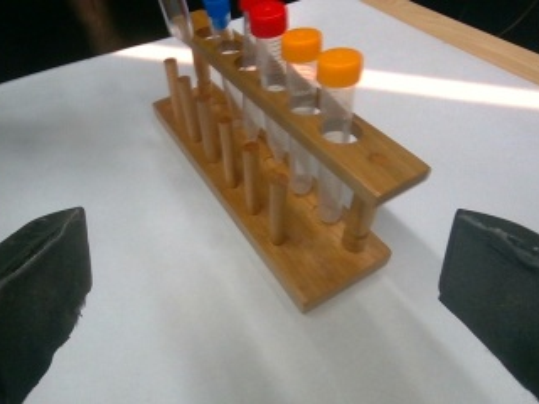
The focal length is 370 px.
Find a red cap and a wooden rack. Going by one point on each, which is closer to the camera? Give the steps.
Red cap: pixel (268, 26), depth ≈ 19.1 cm
Wooden rack: pixel (320, 256), depth ≈ 22.6 cm
Depths: 19.1 < 22.6
Closer to the camera: red cap
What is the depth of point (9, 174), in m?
0.32
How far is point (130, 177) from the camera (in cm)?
30.7
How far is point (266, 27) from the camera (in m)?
0.19
